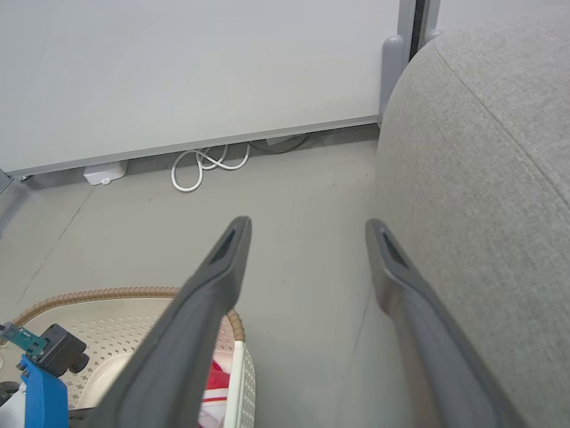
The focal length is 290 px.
distance camera the spot at (302, 156)
[m] Answer in JSON.
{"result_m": 0.712}
Check whether the distance from the camera to the pale wall panel at (170, 71) is below 1.4 m. Answer in JSON.
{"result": true}
depth check: the spot at (569, 222) beyond the spot at (421, 138)? Answer in JSON.
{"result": false}
The spot at (521, 91) or the spot at (409, 94), farther from camera? Answer in JSON.
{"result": "spot at (409, 94)"}
What depth would a depth sensor at the camera report for the spot at (3, 98)? [m] Answer in JSON.
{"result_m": 0.601}
How far back from the lens is the spot at (534, 32)? [m] Answer in JSON.
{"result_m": 0.194}
I want to know how far the pale wall panel at (170, 71) is from the spot at (421, 138). [m] Answer in JSON.
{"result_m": 0.519}
